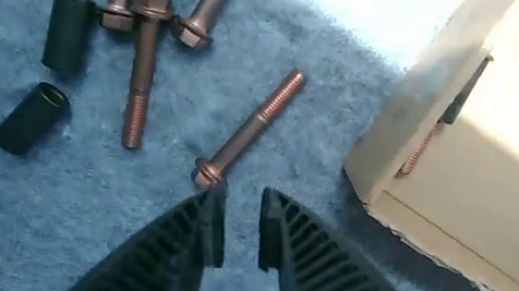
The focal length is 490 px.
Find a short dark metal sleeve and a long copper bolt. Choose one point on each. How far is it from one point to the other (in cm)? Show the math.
Short dark metal sleeve: pixel (45, 105), depth ≈ 22.8 cm
Long copper bolt: pixel (209, 173), depth ≈ 24.3 cm
Offset across the image ≈ 8.2 cm
Depth offset = 24.3 - 22.8 = 1.5 cm
Total distance = √(offset across the image² + depth offset²) = √(8.2² + 1.5²) = 8.3 cm
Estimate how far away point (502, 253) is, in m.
0.264
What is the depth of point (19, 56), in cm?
23.5
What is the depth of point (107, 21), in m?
0.220
